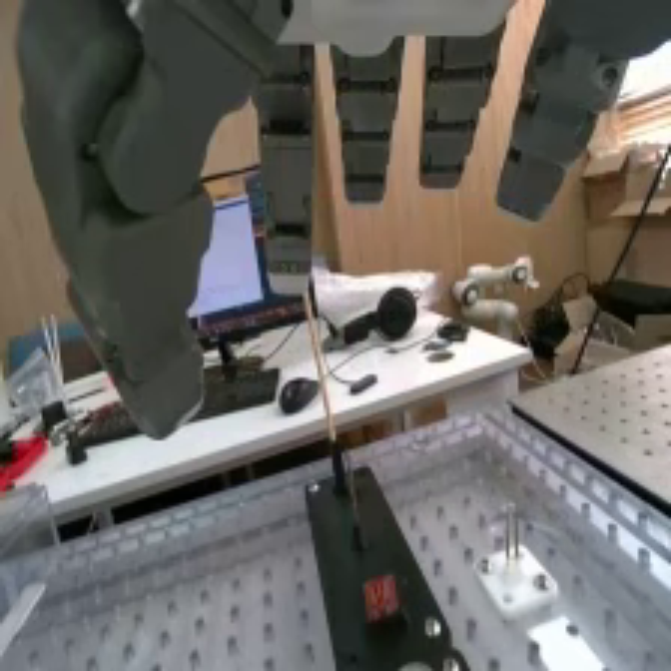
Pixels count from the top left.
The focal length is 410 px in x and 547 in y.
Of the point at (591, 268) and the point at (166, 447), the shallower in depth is the point at (166, 447).
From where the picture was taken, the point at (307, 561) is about 0.32 metres away.
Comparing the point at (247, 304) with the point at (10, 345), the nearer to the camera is the point at (247, 304).
